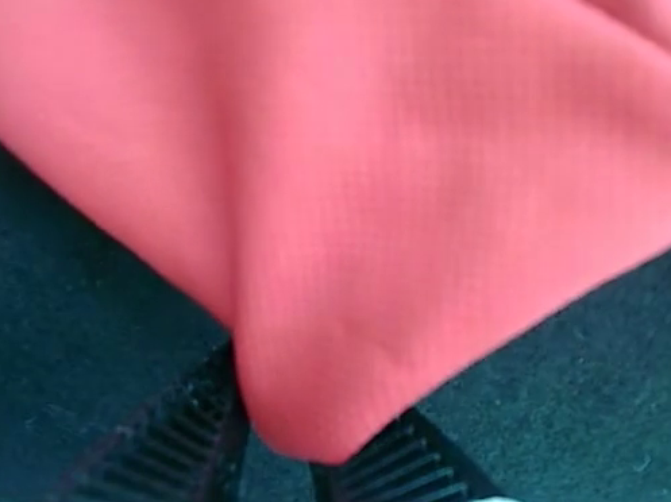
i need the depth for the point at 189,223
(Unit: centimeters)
~11.7cm
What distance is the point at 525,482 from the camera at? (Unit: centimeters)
~16.2cm
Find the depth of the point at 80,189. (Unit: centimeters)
~11.5cm
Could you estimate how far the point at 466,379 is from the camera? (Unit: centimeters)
~15.0cm
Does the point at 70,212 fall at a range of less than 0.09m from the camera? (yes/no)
no
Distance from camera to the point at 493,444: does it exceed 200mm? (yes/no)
no
